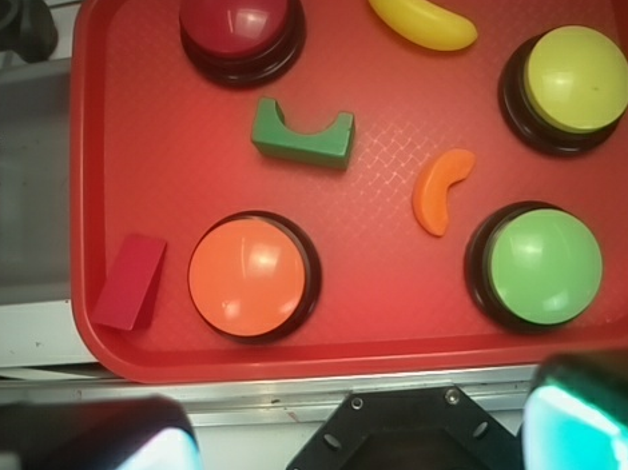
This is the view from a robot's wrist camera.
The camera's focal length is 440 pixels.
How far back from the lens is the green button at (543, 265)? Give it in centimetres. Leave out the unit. 26.1
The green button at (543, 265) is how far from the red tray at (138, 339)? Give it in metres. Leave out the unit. 0.266
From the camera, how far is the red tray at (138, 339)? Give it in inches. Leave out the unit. 11.5
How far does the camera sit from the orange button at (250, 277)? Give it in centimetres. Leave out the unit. 26.3
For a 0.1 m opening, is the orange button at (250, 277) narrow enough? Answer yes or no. Yes
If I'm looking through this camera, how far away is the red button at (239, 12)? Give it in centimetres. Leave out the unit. 27.1
